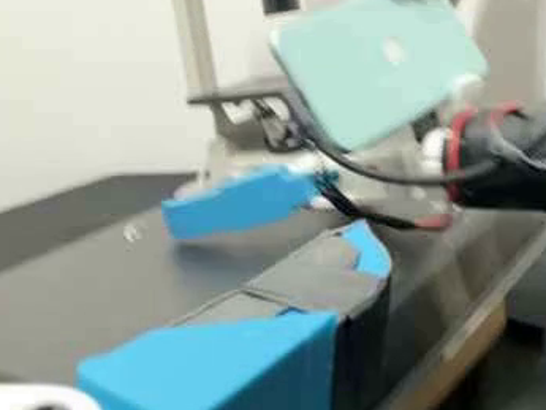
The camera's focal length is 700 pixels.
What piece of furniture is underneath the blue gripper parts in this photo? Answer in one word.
Table
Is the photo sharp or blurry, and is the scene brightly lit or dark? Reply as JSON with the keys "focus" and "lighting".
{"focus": "blurry", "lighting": "bright"}
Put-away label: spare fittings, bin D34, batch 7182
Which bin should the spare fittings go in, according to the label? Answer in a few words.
Bin D34
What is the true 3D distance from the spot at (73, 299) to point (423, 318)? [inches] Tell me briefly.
Best guess: 7.2 inches.
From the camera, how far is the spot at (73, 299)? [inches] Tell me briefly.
15.1 inches or so.
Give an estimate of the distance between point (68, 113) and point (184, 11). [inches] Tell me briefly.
I get 22.0 inches.
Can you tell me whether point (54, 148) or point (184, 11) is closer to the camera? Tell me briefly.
Pretty sure it's point (184, 11).
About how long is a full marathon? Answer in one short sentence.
A full marathon is about 42.2 kilometres long.
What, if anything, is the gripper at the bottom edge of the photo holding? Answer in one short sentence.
It doesn't appear to be holding anything.
